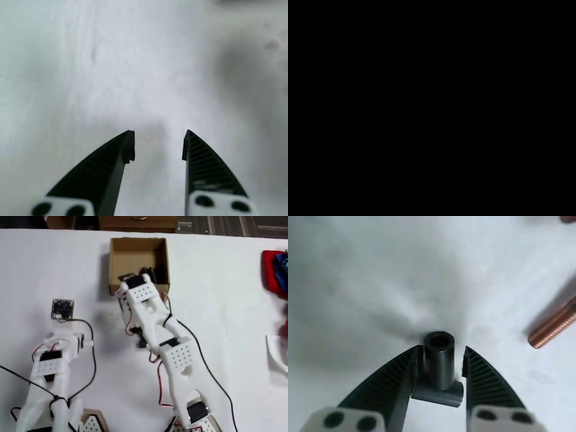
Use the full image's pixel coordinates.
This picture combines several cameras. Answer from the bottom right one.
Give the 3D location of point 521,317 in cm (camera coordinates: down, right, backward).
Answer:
(-0.4, 4.8, -11.3)

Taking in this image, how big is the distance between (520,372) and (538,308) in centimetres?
5.2

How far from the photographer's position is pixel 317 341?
0.13 m

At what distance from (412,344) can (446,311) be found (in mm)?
32

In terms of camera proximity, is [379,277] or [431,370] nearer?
[379,277]

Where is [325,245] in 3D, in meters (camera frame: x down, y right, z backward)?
(-0.036, -0.051, -0.093)

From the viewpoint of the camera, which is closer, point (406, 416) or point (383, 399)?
point (383, 399)

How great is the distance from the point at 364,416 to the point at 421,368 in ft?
0.19

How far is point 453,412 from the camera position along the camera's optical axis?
0.554ft

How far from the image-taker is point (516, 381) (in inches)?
5.70

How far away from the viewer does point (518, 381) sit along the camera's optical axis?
144 millimetres

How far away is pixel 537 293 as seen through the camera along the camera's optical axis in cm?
10.5

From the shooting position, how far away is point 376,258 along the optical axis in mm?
96

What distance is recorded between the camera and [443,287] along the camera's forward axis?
104 millimetres

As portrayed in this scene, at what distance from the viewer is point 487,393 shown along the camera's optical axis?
89 millimetres

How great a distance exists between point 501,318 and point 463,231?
0.169 feet

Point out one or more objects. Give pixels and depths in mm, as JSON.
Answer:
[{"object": "upright black sleeve", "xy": [440, 359], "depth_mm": 115}, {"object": "copper bolt", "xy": [553, 328], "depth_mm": 109}]

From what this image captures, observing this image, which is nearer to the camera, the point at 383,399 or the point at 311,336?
the point at 383,399
